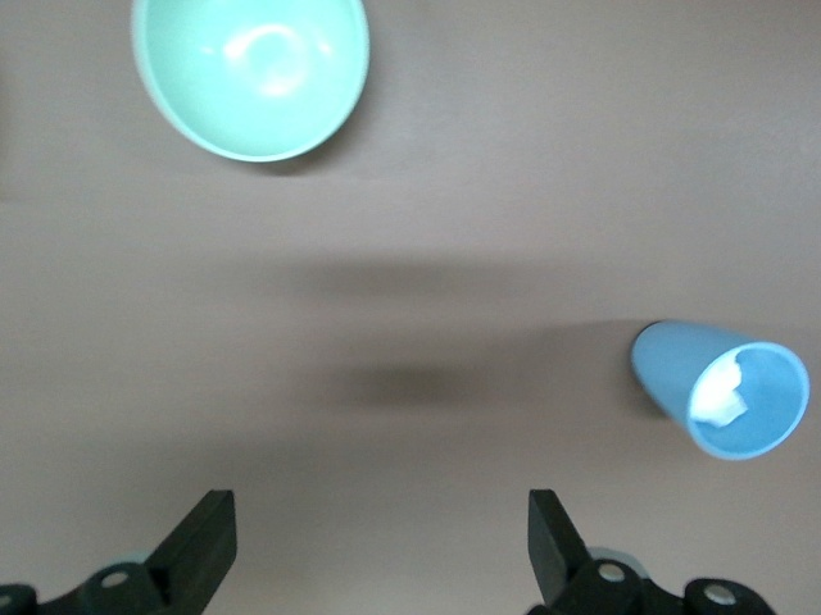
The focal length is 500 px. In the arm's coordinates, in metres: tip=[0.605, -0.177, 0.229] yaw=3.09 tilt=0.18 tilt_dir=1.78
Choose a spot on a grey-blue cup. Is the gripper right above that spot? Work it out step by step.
Grey-blue cup: at (683, 359)
Where the gripper would land: (386, 313)
Offset right in the picture ≈ 0.199 m
Offset up in the picture ≈ -0.018 m
Picture right, in the arm's axes = (cos(yaw), sin(yaw)) = (cos(3.09), sin(3.09)) = (-0.999, 0.052)
Picture up, in the arm's axes = (-sin(yaw), cos(yaw)) = (-0.052, -0.999)
Move = offset right × picture right + offset up × picture up = 0.199 × (-0.999, 0.052) + (-0.018) × (-0.052, -0.999) = (-0.198, 0.028) m
Target = tip + move = (0.605, -0.177) + (-0.198, 0.028) = (0.407, -0.149) m
Length of the move = √((-0.198)² + 0.028²) = 0.200 m
Lined up (within 0.02 m)? 0.200 ≥ 0.02, so no
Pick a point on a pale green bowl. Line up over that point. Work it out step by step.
Pale green bowl: at (258, 80)
Where the gripper would land: (386, 313)
Offset right in the picture ≈ -0.083 m
Offset up in the picture ≈ 0.171 m
Picture right, in the arm's axes = (cos(yaw), sin(yaw)) = (cos(3.09), sin(3.09)) = (-0.999, 0.052)
Picture up, in the arm's axes = (-sin(yaw), cos(yaw)) = (-0.052, -0.999)
Move = offset right × picture right + offset up × picture up = -0.083 × (-0.999, 0.052) + 0.171 × (-0.052, -0.999) = (0.074, -0.175) m
Target = tip + move = (0.605, -0.177) + (0.074, -0.175) = (0.679, -0.352) m
Length of the move = √(0.074² + (-0.175)²) = 0.190 m
Lined up to begin with (within 0.02 m)? 0.190 ≥ 0.02, so no
